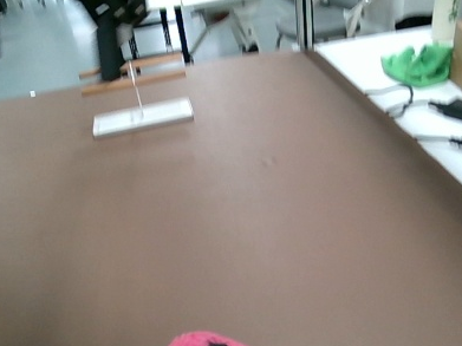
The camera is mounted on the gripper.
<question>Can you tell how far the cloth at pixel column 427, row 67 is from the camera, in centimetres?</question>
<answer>108.5 centimetres</answer>
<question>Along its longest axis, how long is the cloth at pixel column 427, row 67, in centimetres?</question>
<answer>15.7 centimetres</answer>
